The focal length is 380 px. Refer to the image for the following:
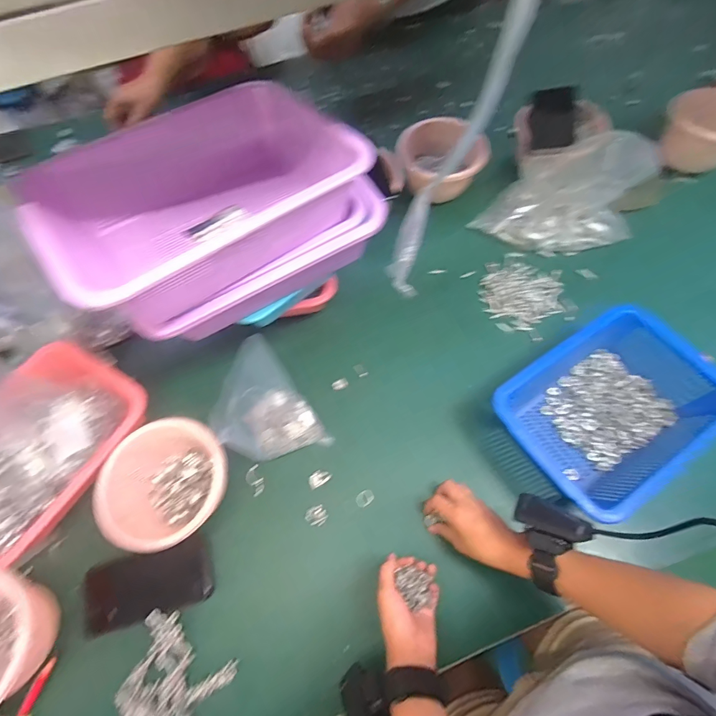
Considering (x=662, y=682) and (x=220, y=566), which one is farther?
(x=220, y=566)

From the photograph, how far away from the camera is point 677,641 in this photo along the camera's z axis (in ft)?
1.000

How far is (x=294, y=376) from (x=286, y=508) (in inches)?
7.43

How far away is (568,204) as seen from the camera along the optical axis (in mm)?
661

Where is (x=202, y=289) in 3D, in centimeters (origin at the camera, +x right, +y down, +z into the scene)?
(-16.4, -7.1, 40.3)

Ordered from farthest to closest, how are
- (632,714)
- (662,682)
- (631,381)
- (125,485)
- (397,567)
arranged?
(631,381)
(125,485)
(397,567)
(662,682)
(632,714)

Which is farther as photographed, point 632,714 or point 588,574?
point 588,574

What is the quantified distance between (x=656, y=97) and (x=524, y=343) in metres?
0.737

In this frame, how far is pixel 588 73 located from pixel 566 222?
67.7 centimetres

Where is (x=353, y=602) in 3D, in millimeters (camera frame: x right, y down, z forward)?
(-6, 313, 484)

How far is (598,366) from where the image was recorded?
1.901ft

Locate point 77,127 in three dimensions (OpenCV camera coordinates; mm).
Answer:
(-604, -496, 824)

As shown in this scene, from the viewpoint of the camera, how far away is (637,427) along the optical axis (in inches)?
20.94

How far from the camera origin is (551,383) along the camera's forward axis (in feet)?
1.885

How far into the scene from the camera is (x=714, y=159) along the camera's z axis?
2.391 ft

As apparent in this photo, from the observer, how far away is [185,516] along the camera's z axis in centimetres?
50.7

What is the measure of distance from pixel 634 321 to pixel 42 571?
88.7 centimetres

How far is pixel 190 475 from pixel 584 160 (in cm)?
75.1

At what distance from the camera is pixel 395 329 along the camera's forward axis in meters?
0.625

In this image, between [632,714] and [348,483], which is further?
[348,483]

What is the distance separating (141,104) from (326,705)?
1060 millimetres

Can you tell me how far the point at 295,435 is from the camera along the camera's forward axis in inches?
21.14

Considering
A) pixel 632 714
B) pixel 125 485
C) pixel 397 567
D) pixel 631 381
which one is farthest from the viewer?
pixel 631 381
